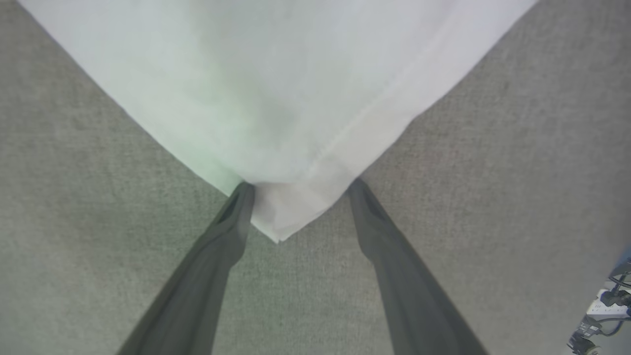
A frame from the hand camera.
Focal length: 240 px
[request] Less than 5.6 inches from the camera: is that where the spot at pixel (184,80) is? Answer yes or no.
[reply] Yes
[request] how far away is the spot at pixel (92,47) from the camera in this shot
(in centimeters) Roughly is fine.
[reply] 7 centimeters
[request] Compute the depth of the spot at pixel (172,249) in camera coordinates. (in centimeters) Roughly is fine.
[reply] 10 centimeters
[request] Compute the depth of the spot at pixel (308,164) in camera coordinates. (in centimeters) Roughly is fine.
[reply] 9 centimeters
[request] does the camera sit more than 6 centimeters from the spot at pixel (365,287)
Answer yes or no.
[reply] Yes
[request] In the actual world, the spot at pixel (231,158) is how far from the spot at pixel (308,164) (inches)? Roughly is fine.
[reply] 1 inch
